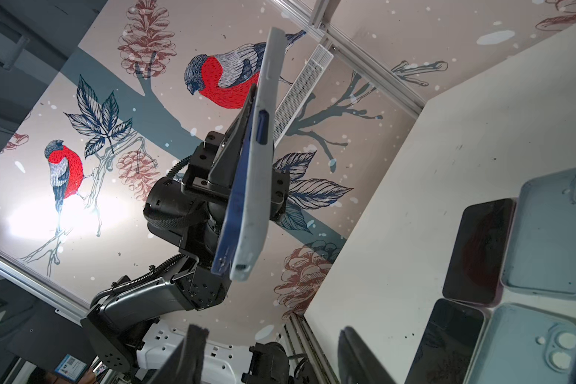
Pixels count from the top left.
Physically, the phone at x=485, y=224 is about 14.5 cm in length.
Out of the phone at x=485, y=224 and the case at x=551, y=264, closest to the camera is the case.
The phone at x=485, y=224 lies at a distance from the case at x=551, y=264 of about 9.3 cm.
